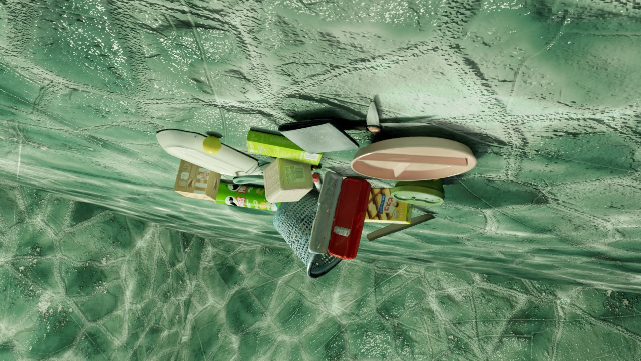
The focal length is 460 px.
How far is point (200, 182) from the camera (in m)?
1.230
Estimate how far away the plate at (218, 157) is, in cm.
112.4
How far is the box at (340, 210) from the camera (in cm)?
111.2
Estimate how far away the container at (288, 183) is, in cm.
106.0
